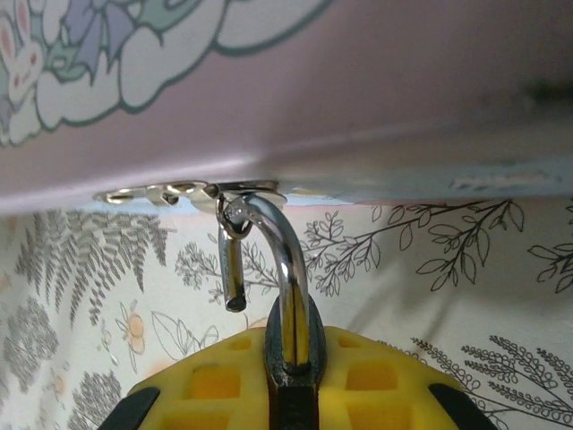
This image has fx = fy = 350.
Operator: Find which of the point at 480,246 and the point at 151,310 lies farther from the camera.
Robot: the point at 151,310
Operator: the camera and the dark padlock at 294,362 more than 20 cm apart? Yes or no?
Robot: no
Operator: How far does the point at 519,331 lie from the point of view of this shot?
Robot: 8.1 cm
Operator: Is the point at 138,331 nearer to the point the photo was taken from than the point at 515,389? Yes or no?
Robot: no
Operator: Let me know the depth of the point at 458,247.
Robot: 8.9 cm
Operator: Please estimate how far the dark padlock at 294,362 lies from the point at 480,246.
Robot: 5.4 cm
